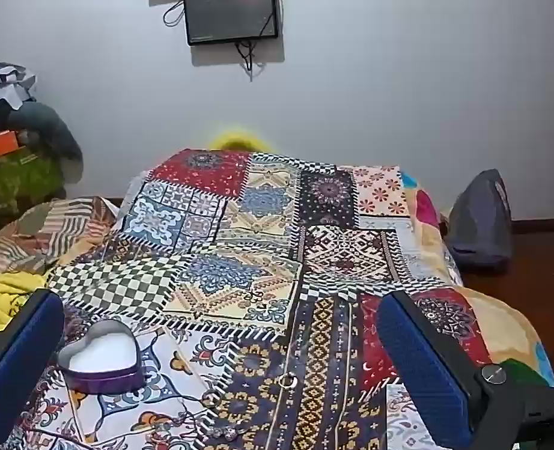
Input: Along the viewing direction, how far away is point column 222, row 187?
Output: 91.2 centimeters from the camera.
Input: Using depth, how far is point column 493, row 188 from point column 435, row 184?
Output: roughly 30.0 centimeters
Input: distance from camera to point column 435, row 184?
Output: It's roughly 166.4 centimeters from the lens.
